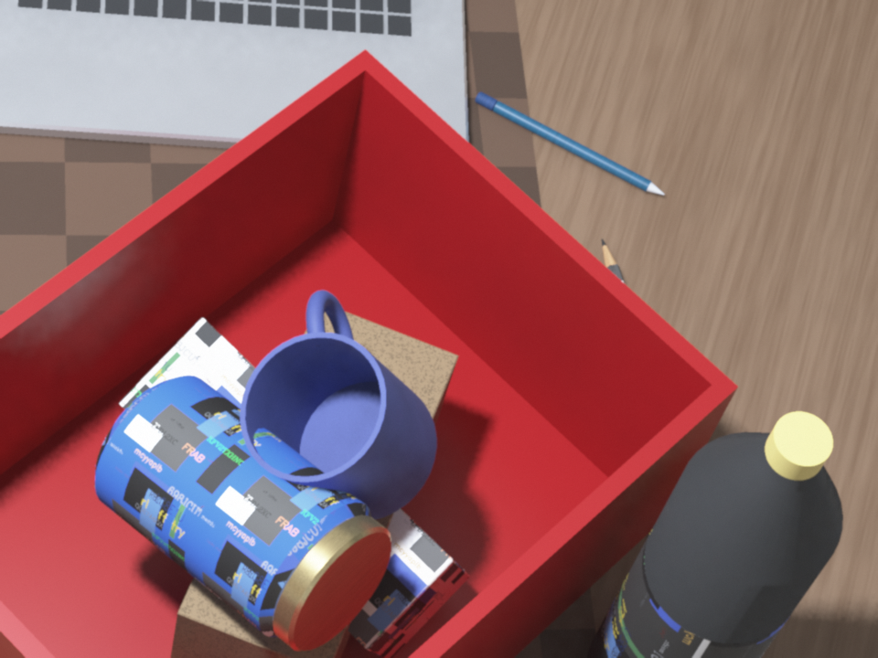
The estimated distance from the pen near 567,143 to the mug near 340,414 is thirty-four centimetres.
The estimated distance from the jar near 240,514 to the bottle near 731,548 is twenty-six centimetres.
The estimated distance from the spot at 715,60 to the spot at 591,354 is thirty-four centimetres.
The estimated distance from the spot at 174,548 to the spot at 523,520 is twenty-seven centimetres.
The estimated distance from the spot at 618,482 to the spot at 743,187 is thirty-eight centimetres.
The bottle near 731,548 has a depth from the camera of one hundred twenty-five centimetres.
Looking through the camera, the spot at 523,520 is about one hundred fifty-one centimetres away.
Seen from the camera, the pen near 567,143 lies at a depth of one hundred sixty-five centimetres.
